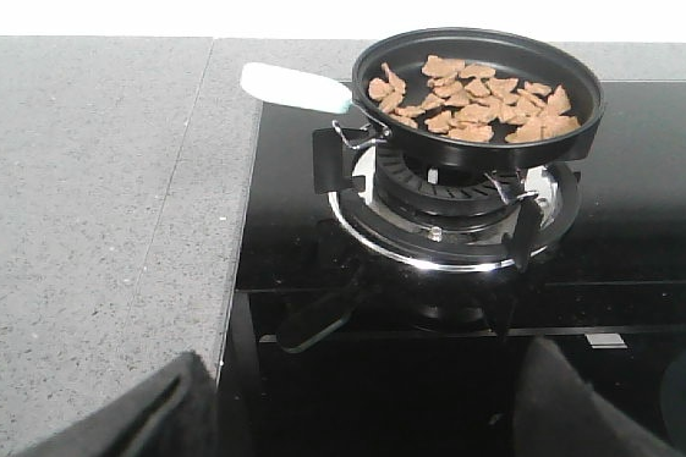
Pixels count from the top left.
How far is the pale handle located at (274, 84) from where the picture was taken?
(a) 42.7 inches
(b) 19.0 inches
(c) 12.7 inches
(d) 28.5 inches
(c) 12.7 inches

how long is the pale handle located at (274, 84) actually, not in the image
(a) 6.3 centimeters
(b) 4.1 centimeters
(a) 6.3 centimeters

